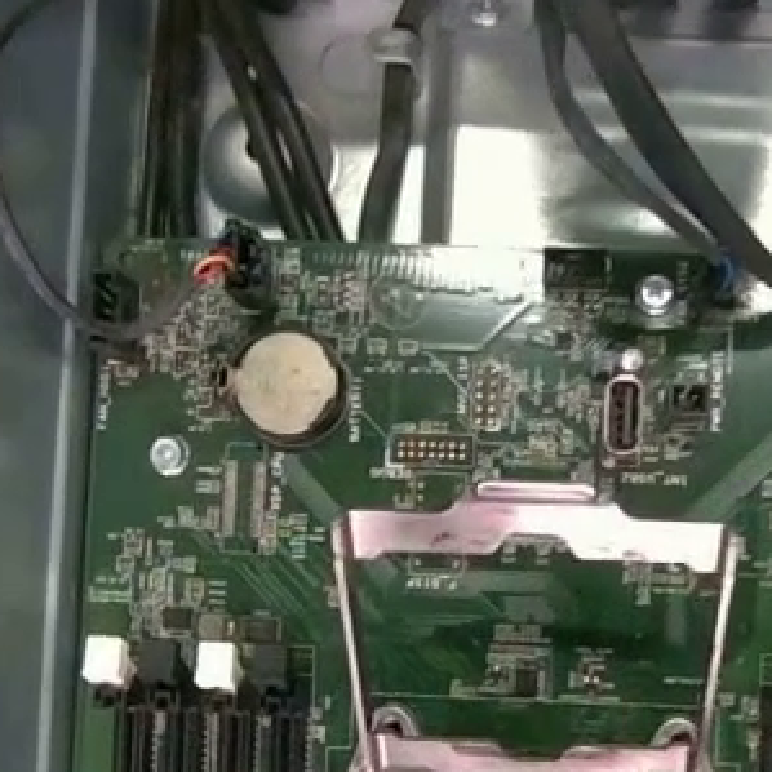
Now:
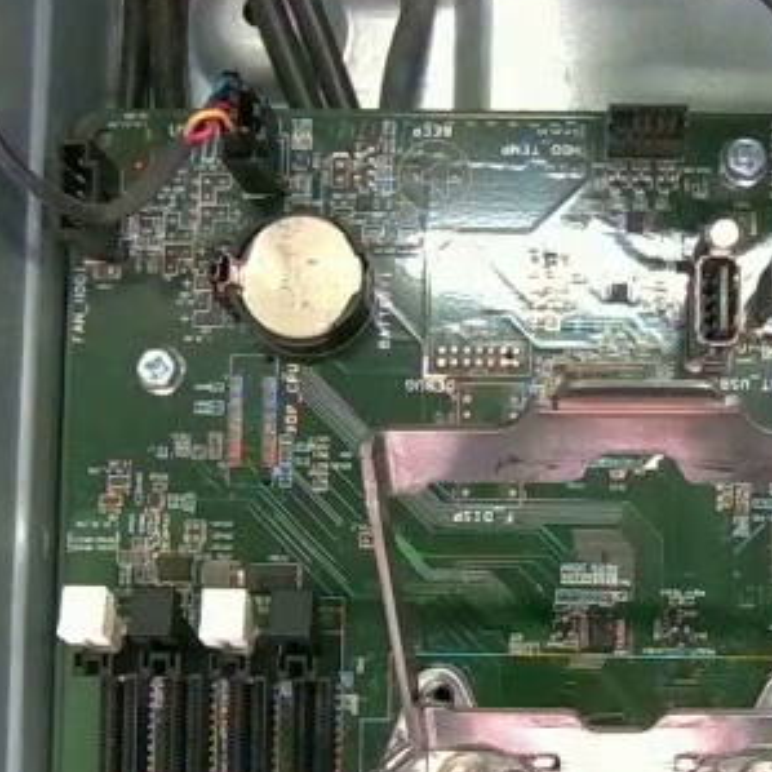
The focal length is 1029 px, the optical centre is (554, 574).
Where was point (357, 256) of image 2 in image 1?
[333, 367]
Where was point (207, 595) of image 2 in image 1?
[203, 647]
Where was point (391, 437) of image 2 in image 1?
[354, 517]
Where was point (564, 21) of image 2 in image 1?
[514, 160]
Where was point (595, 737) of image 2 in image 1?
[517, 766]
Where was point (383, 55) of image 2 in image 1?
[363, 185]
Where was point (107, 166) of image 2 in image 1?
[129, 289]
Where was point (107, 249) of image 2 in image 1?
[127, 355]
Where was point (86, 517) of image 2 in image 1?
[105, 574]
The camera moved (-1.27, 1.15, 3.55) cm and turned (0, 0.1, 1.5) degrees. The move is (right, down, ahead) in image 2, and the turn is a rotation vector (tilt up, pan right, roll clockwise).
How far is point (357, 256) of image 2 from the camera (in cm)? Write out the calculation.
Same point in image 1: (333, 367)
Lens distortion: small
Without the rotation = (333, 367) rotated by (0, -0.1, -1.5) degrees = (326, 373)
Disparity in y = 373 − 256 = 117 px
Pixels from centre = 373 − 574 = -201 px
Depth = (focal length × move down − pixels from centre × move ahead) / disparity = (1029 × 1.15 − (-201) × 3.55) / 117 = (1183.35 − (-713.55)) / 117 = 1896.9 / 117 = 16.2 cm
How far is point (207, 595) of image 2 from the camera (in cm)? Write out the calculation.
Same point in image 1: (203, 647)
Lens distortion: small
Without the rotation = (203, 647) rotated by (0, -0.1, -1.5) degrees = (203, 656)
Disparity in y = 656 − 595 = 61 px
Pixels from centre = 656 − 574 = 82 px
Depth = (focal length × move down − pixels from centre × move ahead) / disparity = (1029 × 1.15 − 82 × 3.55) / 61 = (1183.35 − 291.1) / 61 = 892.25 / 61 = 14.6 cm
